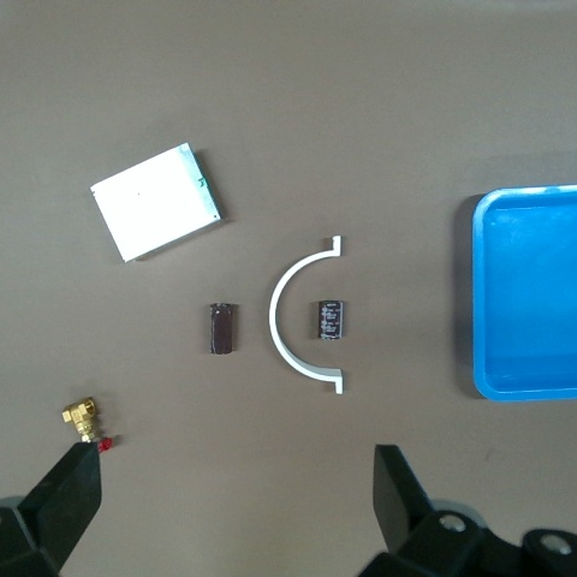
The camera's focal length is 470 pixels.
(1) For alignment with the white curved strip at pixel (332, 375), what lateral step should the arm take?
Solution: The arm's lateral step to align the jaws with the white curved strip at pixel (332, 375) is 0.095 m right.
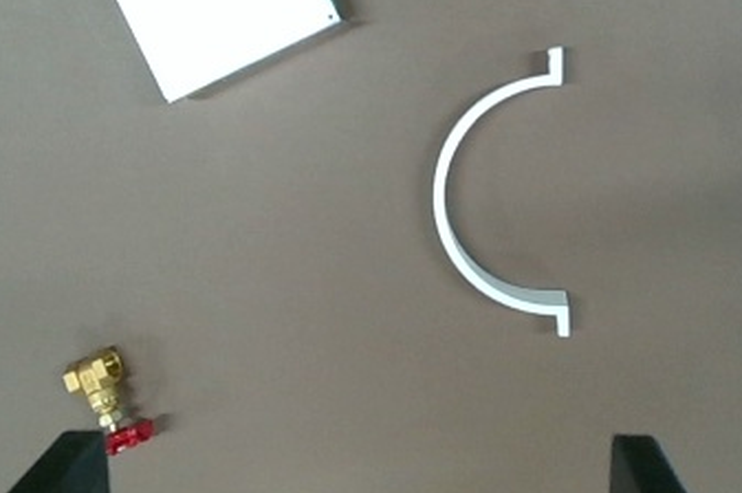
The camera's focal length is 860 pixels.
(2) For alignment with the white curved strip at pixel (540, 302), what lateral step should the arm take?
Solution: The arm's lateral step to align the jaws with the white curved strip at pixel (540, 302) is 0.099 m right.
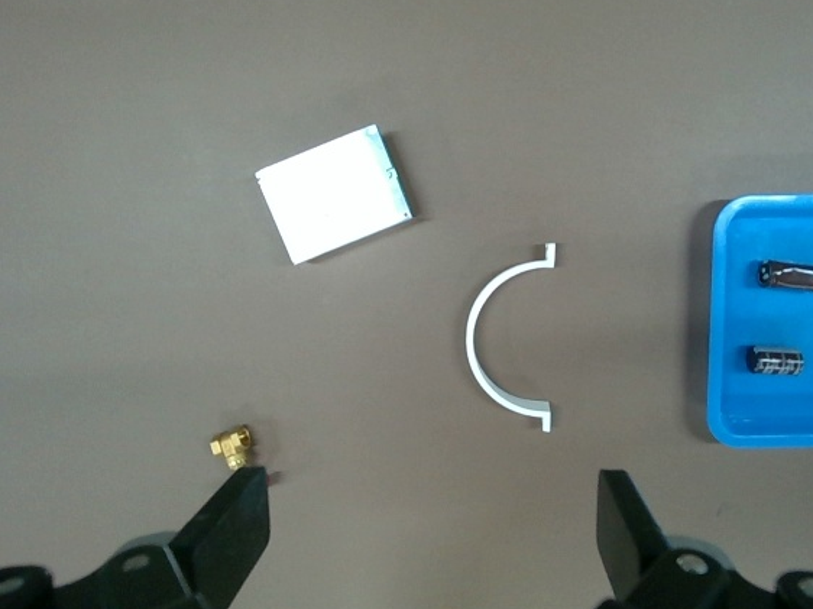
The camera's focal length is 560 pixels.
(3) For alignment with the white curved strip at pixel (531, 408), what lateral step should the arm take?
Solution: The arm's lateral step to align the jaws with the white curved strip at pixel (531, 408) is 0.078 m right.
